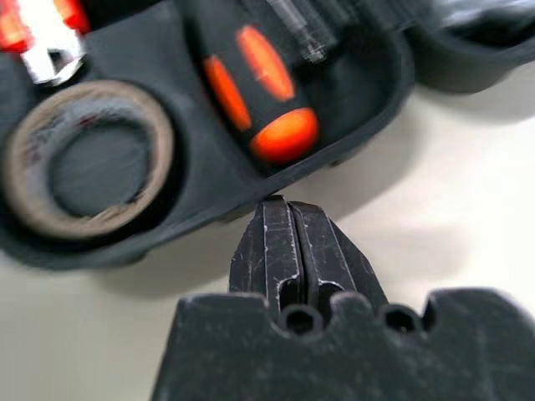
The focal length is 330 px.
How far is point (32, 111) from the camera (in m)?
0.109
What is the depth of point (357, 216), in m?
0.120
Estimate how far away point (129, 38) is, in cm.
12.2
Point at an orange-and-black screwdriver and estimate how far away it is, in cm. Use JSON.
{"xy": [255, 88], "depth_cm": 11.3}
